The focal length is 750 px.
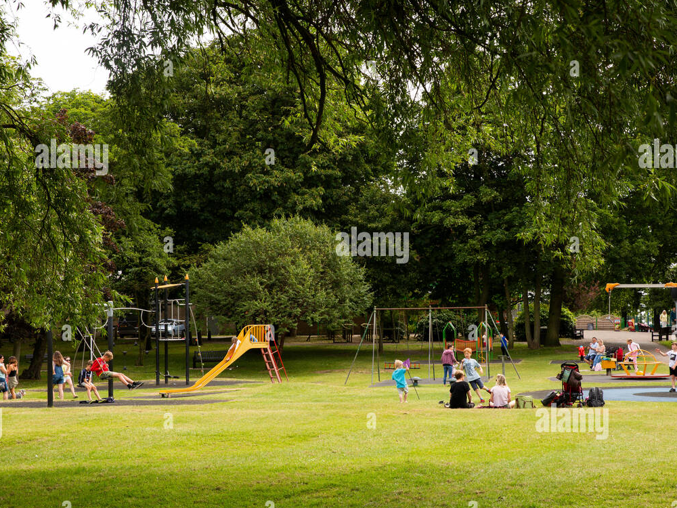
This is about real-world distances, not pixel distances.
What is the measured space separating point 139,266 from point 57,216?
27.4 metres

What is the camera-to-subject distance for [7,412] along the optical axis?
1948cm

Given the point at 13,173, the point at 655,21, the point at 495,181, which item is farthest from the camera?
the point at 495,181

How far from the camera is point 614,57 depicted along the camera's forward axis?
4.62 metres

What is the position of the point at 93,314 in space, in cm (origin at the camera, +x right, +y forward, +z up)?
(-338, 1046, -84)

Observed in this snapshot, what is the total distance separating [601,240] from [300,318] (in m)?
24.6

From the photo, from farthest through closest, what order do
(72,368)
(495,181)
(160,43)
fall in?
(495,181) > (72,368) > (160,43)

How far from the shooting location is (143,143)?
996 centimetres

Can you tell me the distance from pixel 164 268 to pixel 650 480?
3072cm

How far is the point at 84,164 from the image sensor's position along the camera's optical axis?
27716 millimetres

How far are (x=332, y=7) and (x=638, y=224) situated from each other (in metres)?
35.4

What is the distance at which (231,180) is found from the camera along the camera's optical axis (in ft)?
127

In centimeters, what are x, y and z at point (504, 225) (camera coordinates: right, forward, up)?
(859, 3837, 149)

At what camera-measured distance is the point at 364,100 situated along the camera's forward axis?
11226 mm

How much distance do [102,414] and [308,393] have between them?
23.9 ft

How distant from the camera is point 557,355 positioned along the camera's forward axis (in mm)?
38744

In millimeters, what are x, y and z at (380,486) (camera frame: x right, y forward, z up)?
(545, 9685, -3044)

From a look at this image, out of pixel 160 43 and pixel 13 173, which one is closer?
pixel 160 43

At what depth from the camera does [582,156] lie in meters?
8.20

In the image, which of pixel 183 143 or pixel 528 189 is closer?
pixel 528 189

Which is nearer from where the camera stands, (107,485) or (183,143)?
(107,485)

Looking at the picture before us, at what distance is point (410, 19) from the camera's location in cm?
831

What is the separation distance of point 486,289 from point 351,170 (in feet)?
32.2
